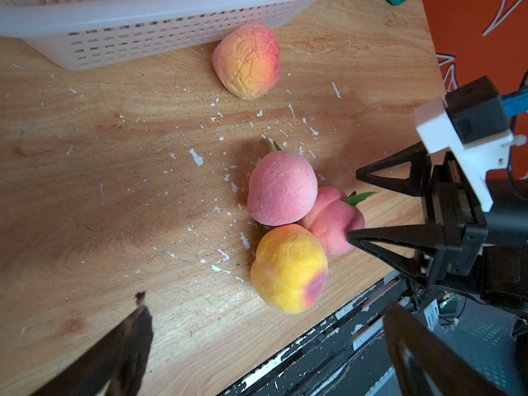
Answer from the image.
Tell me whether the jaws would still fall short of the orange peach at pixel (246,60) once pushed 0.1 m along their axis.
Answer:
yes
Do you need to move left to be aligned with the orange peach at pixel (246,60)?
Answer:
yes
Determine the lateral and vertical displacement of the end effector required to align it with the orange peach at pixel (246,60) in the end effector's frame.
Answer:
0.013 m left / 0.098 m up
